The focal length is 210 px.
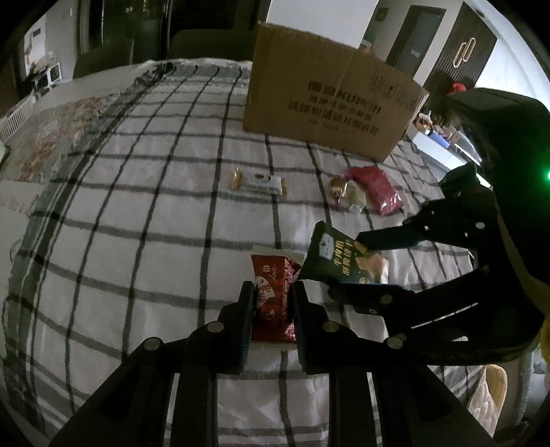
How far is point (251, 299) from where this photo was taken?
101 mm

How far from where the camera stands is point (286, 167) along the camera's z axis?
0.239m

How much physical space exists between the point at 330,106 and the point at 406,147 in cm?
28.0

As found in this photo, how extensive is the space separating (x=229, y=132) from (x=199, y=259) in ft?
0.595

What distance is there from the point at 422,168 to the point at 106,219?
0.519 m

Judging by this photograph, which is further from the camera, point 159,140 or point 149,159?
point 159,140

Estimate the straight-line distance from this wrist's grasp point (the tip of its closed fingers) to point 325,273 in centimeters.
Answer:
3.6

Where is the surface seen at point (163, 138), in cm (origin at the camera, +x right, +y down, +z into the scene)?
(-14.3, -12.5, 22.9)

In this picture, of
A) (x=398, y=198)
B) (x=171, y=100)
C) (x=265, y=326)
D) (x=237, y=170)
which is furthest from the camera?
(x=171, y=100)

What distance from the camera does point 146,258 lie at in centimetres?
15.1

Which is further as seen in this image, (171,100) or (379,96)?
(171,100)

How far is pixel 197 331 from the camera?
0.073 meters

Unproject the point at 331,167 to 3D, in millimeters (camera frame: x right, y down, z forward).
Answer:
(76, -85, 258)

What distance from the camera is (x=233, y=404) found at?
0.361 ft

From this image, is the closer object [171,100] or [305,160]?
[305,160]

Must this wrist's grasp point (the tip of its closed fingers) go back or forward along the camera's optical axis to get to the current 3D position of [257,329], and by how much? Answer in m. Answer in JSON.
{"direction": "back", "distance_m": 0.027}

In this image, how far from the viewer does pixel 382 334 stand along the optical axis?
0.512 feet

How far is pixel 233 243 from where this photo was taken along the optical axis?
6.91 inches

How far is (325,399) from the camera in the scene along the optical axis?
12.1 centimetres

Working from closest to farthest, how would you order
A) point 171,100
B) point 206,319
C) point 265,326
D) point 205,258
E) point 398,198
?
point 265,326, point 206,319, point 205,258, point 398,198, point 171,100

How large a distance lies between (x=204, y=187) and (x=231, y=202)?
33 millimetres

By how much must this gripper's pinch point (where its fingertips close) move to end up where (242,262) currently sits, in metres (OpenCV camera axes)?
(-0.024, -0.011, 0.038)

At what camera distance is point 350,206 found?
22.6cm

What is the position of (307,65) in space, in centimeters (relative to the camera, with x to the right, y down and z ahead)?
(3.9, -18.4, 17.6)

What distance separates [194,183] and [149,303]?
4.84 inches

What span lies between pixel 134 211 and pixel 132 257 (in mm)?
48

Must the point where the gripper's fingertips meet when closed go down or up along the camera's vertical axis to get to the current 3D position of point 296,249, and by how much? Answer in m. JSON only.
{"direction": "up", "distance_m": 0.021}
